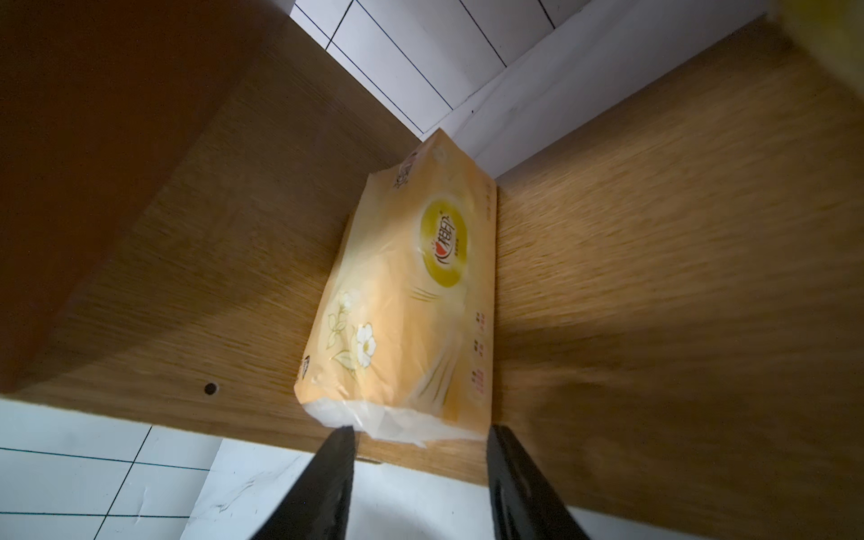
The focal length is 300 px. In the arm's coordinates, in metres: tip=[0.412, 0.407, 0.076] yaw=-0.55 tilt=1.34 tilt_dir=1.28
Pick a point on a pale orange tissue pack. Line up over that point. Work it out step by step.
Pale orange tissue pack: pixel (411, 299)
Going straight down, the gripper lands at: (499, 466)
Error right in the picture ≈ 0.006 m (measured parallel to the ground, though from here the point appears left of the landing spot)
Error up in the picture ≈ 0.042 m
Picture right, in the arm's axes = (cos(yaw), sin(yaw)) = (cos(-0.55), sin(-0.55)) = (0.853, -0.523)
Picture up, in the arm's axes = (-sin(yaw), cos(yaw)) = (0.523, 0.853)
Move = error right * picture right + error up * picture up = 0.006 * (0.853, -0.523) + 0.042 * (0.523, 0.853) = (0.027, 0.033) m
New position = tip + move = (0.412, 0.407) + (0.027, 0.033) = (0.439, 0.440) m
Distance to move = sqrt(0.027^2 + 0.033^2) = 0.043 m
Lined up already (within 0.02 m)? 0.043 >= 0.02, so no
